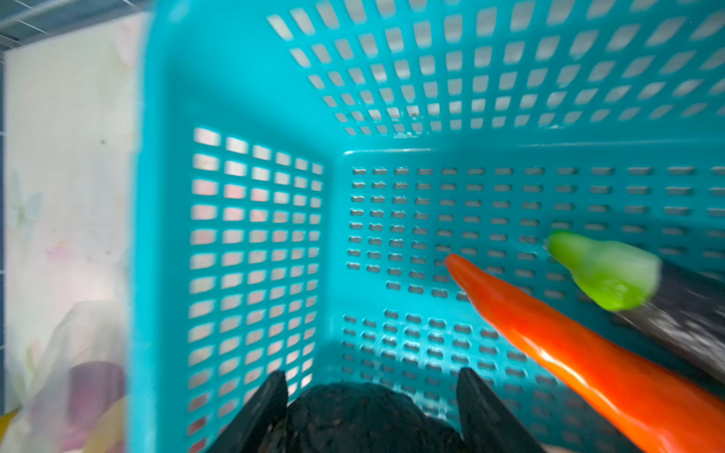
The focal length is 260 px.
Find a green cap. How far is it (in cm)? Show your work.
Pixel: (615, 271)
Edge pixels: (595, 301), (607, 241)
Size in pixels = √((607 - 595)² + (301 - 241)²) = 61 px
True size ≈ 2.7 cm
Distance = focal length × true size / size in pixels = 260 × 2.7 / 61 = 11.5 cm
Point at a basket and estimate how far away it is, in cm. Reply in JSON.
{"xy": [363, 137], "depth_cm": 16.7}
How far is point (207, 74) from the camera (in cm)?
11.0
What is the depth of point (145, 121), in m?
0.102
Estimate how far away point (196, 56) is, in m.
0.105
